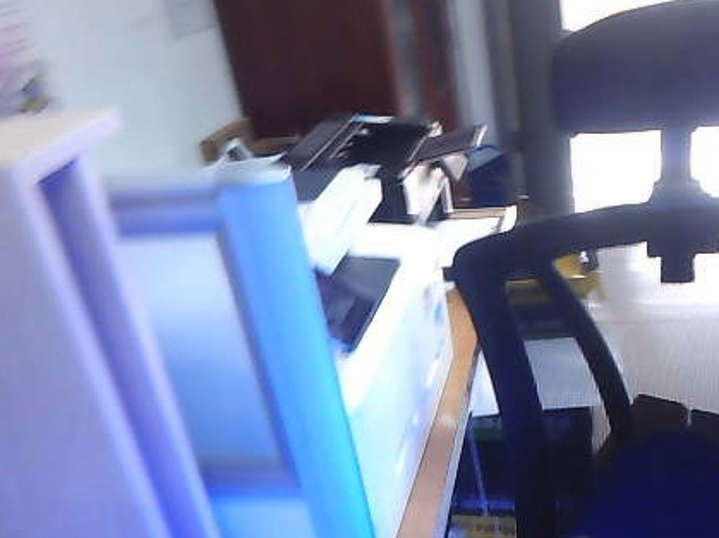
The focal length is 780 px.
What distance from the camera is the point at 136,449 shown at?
640 mm

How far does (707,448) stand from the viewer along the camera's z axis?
76.0 centimetres

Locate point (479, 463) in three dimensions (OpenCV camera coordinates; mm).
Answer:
(225, 366, 1454)

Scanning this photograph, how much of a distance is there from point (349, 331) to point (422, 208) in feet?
1.821

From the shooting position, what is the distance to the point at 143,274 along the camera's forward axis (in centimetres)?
64.2

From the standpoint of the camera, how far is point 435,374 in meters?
1.083

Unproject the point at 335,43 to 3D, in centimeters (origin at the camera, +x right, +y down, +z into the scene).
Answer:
(-6.5, -62.2, 214.8)

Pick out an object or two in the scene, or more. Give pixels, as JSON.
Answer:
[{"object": "chair", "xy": [699, 290]}]

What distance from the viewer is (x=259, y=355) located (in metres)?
0.654

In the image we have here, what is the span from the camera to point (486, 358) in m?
0.873

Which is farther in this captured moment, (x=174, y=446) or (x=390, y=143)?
(x=390, y=143)

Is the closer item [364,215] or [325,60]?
[364,215]

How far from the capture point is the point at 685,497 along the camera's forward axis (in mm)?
769

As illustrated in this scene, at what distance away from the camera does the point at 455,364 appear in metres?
1.189

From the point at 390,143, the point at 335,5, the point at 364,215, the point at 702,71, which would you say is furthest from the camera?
the point at 335,5

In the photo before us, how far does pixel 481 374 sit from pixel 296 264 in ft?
2.117

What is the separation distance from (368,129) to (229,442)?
104.2cm

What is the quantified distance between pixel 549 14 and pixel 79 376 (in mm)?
2163
